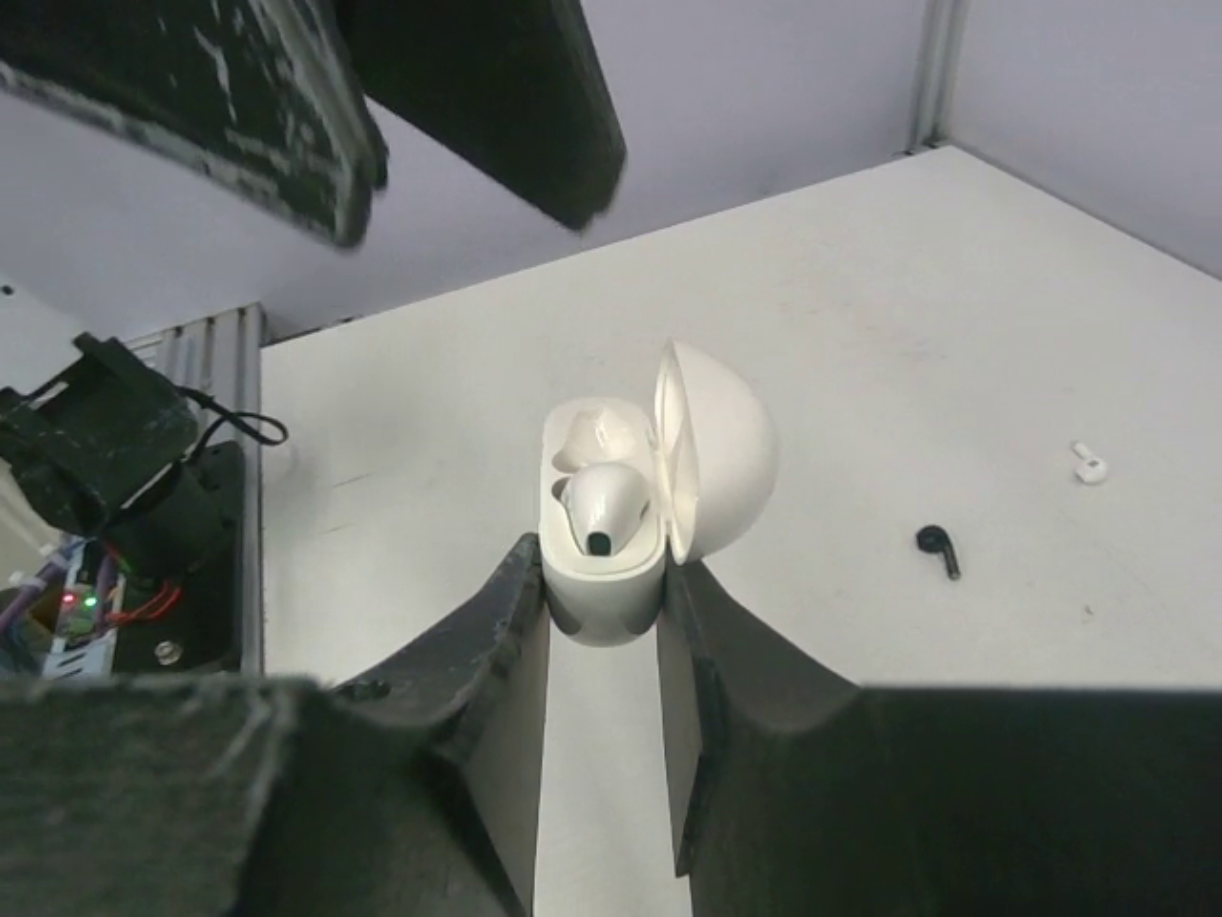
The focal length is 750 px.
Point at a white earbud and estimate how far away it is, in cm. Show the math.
Position in the image: (604, 497)
Opposite edges: (566, 509), (646, 509)
Size in pixels = 646 - 566 = 80 px
Physical size ≈ 1.3 cm
Depth = focal length · physical size / size in pixels = 750 · 1.3 / 80 = 12.2 cm
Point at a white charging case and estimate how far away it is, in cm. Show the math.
Position in the image: (707, 453)
Opposite edges: (545, 576), (740, 378)
Size in pixels = √((740 - 545)² + (576 - 378)²) = 278 px
Physical size ≈ 4.4 cm
Depth = focal length · physical size / size in pixels = 750 · 4.4 / 278 = 11.9 cm
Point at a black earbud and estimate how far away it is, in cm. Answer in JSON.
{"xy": [930, 539], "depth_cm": 40.5}
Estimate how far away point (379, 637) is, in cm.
41.3
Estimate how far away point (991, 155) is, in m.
0.744
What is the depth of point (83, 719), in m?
0.033
